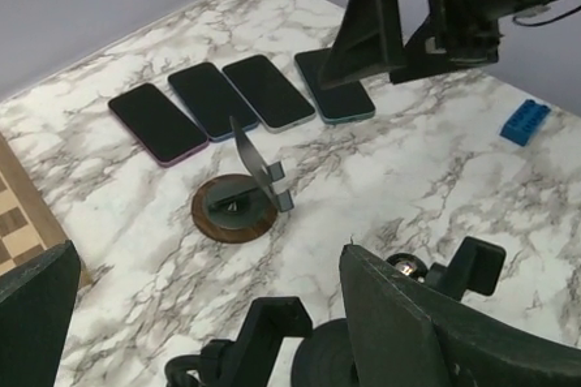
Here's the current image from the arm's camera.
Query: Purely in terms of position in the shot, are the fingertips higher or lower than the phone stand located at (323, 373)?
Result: higher
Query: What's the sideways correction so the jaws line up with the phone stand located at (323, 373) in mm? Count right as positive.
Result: 85
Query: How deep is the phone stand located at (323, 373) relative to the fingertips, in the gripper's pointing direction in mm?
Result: 77
